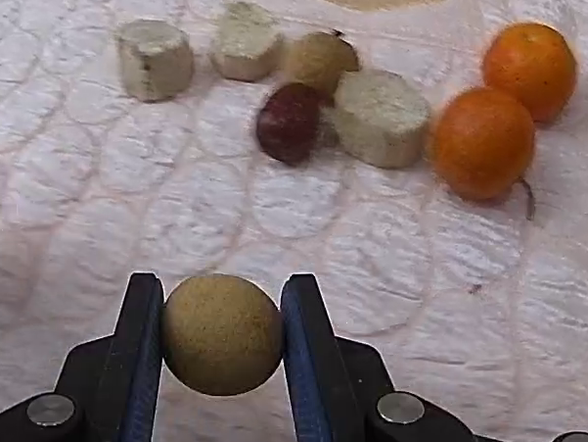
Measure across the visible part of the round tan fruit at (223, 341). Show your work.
True size ≈ 2.4 cm
Endpoints: (223, 273), (223, 396)
Apparent size = 396 − 273 = 123 px
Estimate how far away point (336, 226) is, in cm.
17.4
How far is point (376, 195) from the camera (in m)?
0.179
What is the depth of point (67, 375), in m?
0.088
